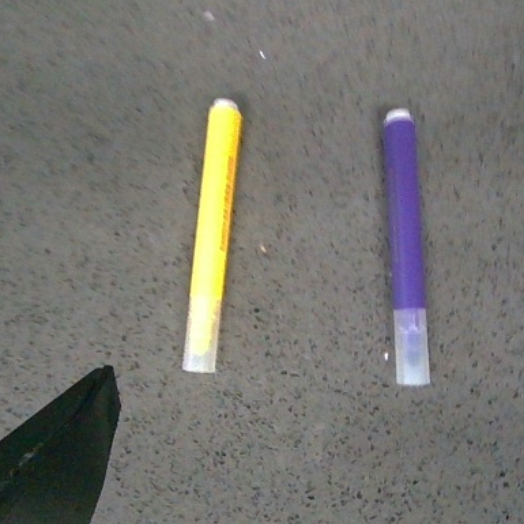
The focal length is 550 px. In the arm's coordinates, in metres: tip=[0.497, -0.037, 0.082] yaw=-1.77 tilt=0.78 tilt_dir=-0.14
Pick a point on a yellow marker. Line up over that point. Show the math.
Yellow marker: pixel (223, 117)
Going straight down, the gripper lands at: (313, 408)
Error right in the image ≈ -0.043 m
Error up in the image ≈ 0.130 m
Image right, in the arm's axes = (cos(yaw), sin(yaw)) = (cos(-1.77), sin(-1.77)) = (-0.198, -0.980)
Image up, in the arm's axes = (-sin(yaw), cos(yaw)) = (0.980, -0.198)
Move = error right × image right + error up × image up = -0.043 × (-0.198, -0.980) + 0.130 × (0.980, -0.198) = (0.136, 0.016) m
New position = tip + move = (0.497, -0.037) + (0.136, 0.016) = (0.633, -0.021) m
Distance to move = √(0.136² + 0.016²) = 0.137 m
Lined up to begin with (within 0.02 m)? 0.137 ≥ 0.02, so no
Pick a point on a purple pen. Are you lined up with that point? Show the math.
Purple pen: pixel (399, 132)
Going straight down, the gripper lands at: (313, 408)
Error right in the image ≈ 0.040 m
Error up in the image ≈ 0.125 m
Image right, in the arm's axes = (cos(yaw), sin(yaw)) = (cos(-1.77), sin(-1.77)) = (-0.198, -0.980)
Image up, in the arm's axes = (-sin(yaw), cos(yaw)) = (0.980, -0.198)
Move = error right × image right + error up × image up = 0.040 × (-0.198, -0.980) + 0.125 × (0.980, -0.198) = (0.115, -0.064) m
New position = tip + move = (0.497, -0.037) + (0.115, -0.064) = (0.612, -0.101) m
Distance to move = √(0.115² + (-0.064)²) = 0.132 m
Lined up (within 0.02 m)? 0.132 ≥ 0.02, so no
